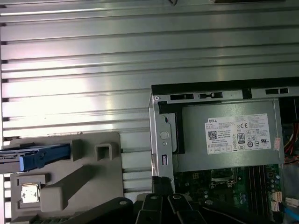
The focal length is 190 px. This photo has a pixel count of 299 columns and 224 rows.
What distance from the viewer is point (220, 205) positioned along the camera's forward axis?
104 millimetres

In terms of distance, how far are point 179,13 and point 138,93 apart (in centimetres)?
19.4

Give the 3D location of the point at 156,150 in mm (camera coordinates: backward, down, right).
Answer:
(-202, 39, 8)

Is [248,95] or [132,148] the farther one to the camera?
[132,148]

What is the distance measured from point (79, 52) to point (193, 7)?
0.855 ft

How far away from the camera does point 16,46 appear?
1.251 ft

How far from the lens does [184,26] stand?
391 mm

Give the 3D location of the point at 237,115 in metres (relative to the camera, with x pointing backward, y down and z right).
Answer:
(-0.220, 0.002, 0.105)

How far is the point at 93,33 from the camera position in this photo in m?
0.386

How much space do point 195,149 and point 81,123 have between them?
0.249m

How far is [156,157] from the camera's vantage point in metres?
0.202

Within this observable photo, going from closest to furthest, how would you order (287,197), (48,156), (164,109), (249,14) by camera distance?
1. (164,109)
2. (48,156)
3. (287,197)
4. (249,14)

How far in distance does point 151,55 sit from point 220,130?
233mm

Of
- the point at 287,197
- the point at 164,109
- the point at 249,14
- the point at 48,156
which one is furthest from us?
the point at 249,14

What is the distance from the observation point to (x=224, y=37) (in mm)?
391

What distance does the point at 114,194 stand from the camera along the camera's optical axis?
1.185 feet

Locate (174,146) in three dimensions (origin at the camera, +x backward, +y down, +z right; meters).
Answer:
(-0.203, 0.036, 0.027)

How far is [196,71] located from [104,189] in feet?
0.999

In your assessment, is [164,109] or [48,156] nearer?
[164,109]

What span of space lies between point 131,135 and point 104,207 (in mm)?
276

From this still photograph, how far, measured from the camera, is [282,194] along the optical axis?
35.6 centimetres

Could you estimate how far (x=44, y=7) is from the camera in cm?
38.8

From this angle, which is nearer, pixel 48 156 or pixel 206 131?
pixel 206 131
